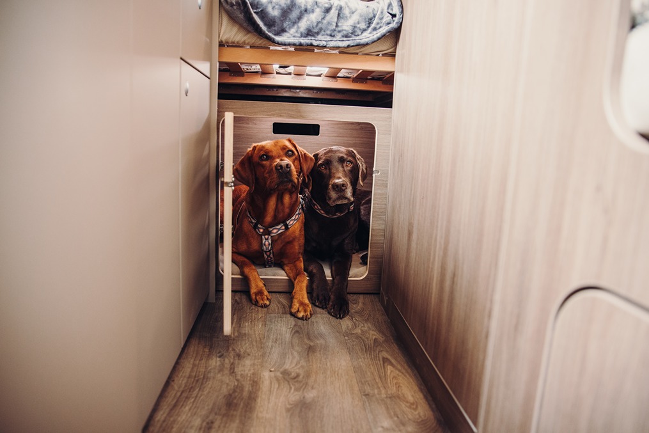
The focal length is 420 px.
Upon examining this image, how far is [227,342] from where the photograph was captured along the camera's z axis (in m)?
1.56

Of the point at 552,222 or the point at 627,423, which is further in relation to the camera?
the point at 552,222

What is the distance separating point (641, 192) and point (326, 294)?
1.49 meters

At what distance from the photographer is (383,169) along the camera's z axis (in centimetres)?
197

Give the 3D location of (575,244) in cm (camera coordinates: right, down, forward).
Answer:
(42, 5, 70)

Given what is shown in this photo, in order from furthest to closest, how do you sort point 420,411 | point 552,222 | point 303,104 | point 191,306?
1. point 303,104
2. point 191,306
3. point 420,411
4. point 552,222

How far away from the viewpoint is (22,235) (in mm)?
802

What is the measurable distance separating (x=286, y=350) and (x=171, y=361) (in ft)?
1.32

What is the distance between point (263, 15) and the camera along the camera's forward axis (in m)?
1.68

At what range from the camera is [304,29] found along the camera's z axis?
5.67ft

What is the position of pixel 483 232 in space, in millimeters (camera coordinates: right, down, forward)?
(376, 38, 998)

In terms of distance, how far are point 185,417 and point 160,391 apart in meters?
0.12

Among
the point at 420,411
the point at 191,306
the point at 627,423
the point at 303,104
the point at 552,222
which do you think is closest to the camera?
the point at 627,423

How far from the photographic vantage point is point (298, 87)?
262 cm

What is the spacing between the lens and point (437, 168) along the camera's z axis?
1301 mm

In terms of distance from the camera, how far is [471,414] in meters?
1.02

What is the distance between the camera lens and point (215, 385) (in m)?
1.29

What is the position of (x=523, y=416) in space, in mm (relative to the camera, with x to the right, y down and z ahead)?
(391, 394, 831)

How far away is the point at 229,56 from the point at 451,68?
1003mm

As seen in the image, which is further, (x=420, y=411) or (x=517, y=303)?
(x=420, y=411)

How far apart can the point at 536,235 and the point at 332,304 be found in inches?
46.3

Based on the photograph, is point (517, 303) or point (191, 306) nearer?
point (517, 303)

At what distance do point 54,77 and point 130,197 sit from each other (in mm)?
261
